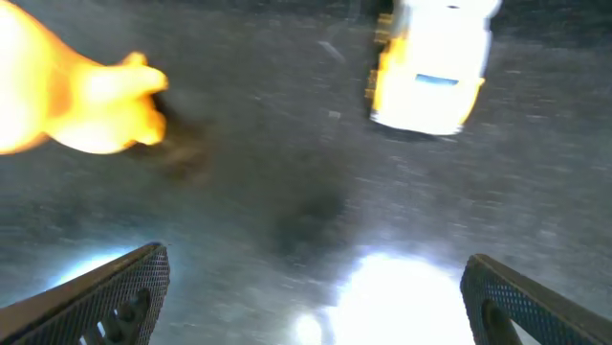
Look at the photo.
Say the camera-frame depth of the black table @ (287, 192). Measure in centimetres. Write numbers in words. Twenty-four centimetres
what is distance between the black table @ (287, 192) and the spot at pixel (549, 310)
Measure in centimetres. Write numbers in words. Eighteen centimetres
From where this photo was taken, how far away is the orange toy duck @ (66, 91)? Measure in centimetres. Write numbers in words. Sixteen centimetres
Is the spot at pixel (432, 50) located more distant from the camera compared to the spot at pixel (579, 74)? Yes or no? No
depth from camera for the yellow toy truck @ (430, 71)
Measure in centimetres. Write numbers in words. Nineteen centimetres
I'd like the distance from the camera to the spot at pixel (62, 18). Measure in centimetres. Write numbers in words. Twenty-seven centimetres
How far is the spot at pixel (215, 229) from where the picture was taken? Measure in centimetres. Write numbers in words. Twenty-four centimetres
